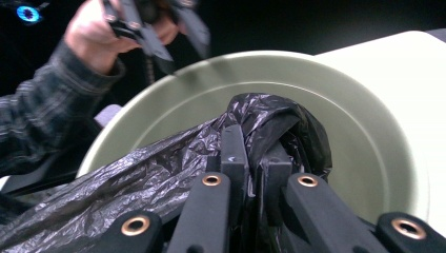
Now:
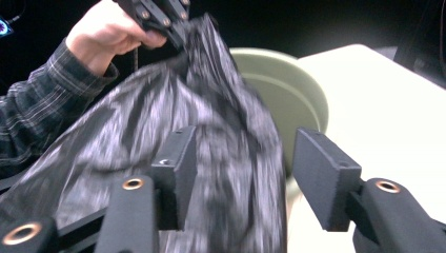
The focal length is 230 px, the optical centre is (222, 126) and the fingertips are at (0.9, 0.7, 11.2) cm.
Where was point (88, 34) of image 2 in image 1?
[82, 33]
